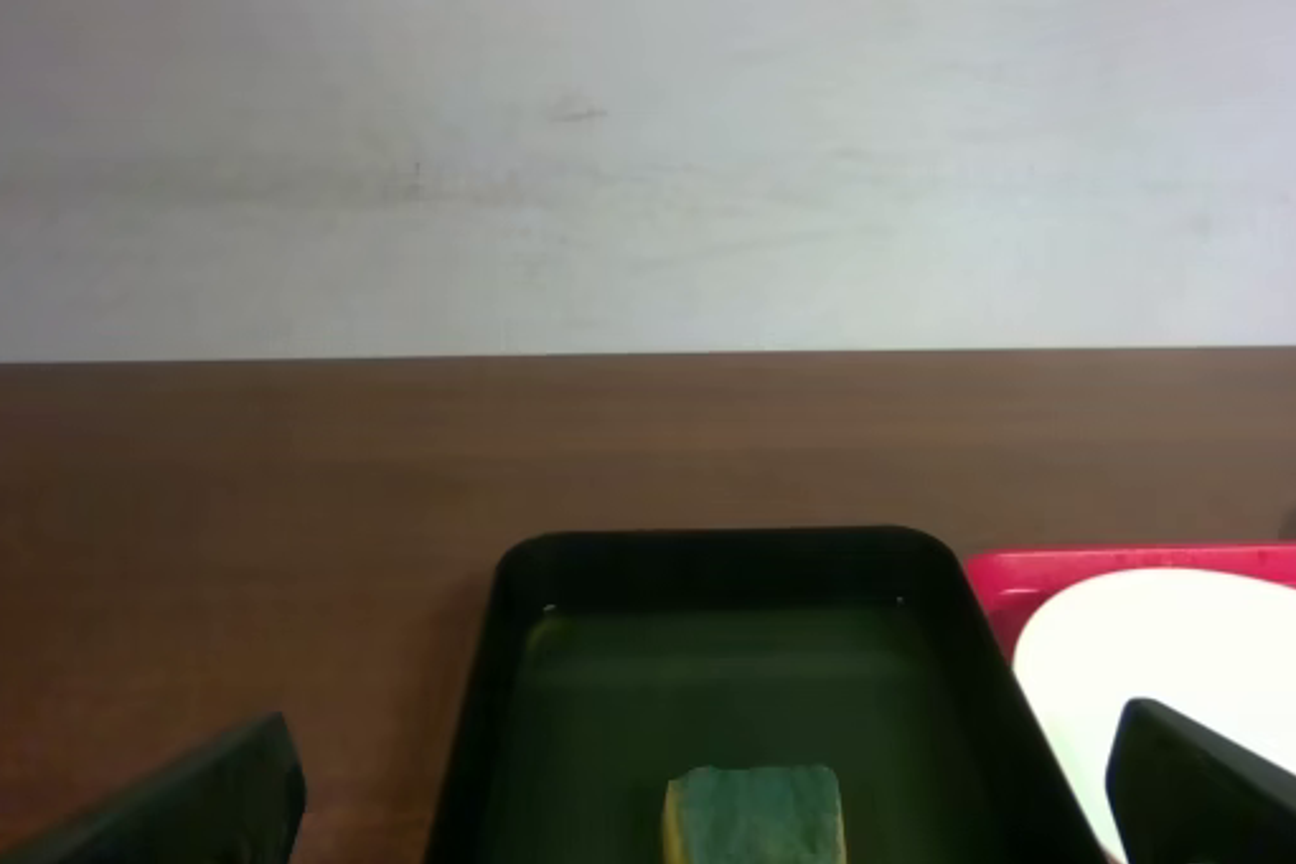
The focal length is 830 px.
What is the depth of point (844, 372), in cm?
59.7
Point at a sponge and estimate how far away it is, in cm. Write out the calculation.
Pixel: (750, 816)
Endpoints: (664, 839), (842, 839)
Size in pixels = 842 - 664 = 178 px
Actual size ≈ 5.2 cm
Distance = focal length · actual size / size in pixels = 830 · 5.2 / 178 = 24.2 cm
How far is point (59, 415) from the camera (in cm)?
52.7
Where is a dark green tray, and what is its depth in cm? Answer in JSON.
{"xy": [728, 649], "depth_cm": 34.2}
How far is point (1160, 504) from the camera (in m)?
0.45
